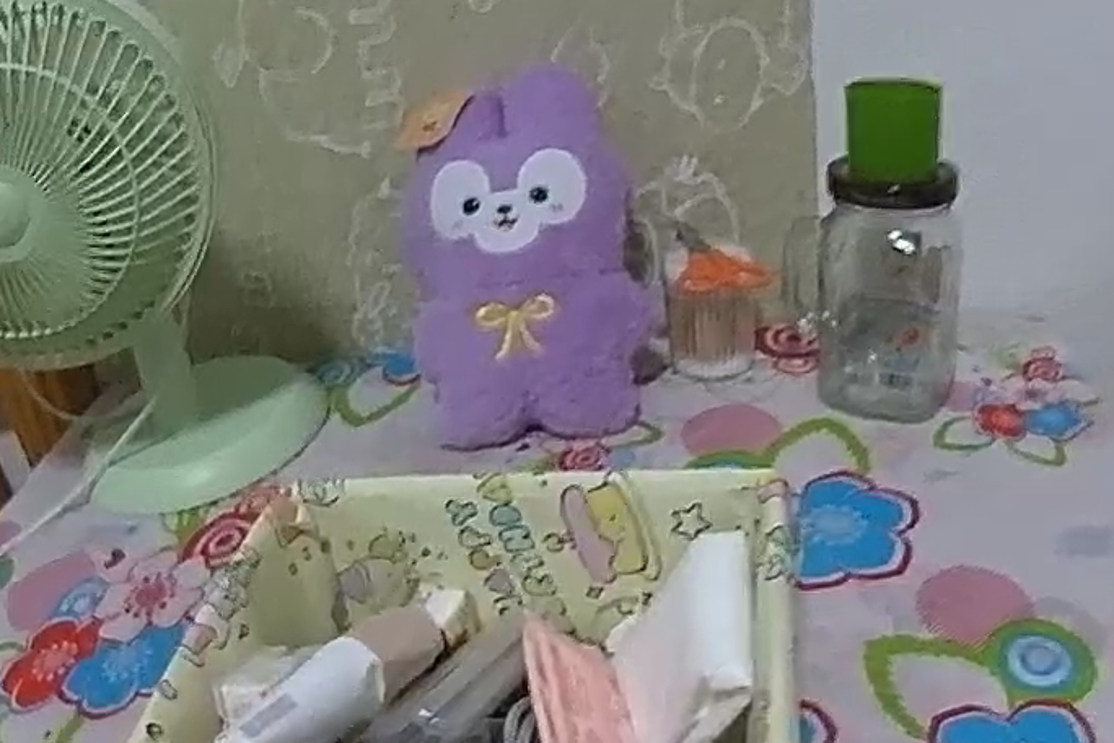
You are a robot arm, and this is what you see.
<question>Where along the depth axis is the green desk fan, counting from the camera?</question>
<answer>37.9 cm</answer>
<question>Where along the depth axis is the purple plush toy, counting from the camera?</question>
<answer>53.7 cm</answer>
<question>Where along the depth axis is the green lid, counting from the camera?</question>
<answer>47.5 cm</answer>
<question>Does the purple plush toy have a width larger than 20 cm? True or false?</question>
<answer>false</answer>
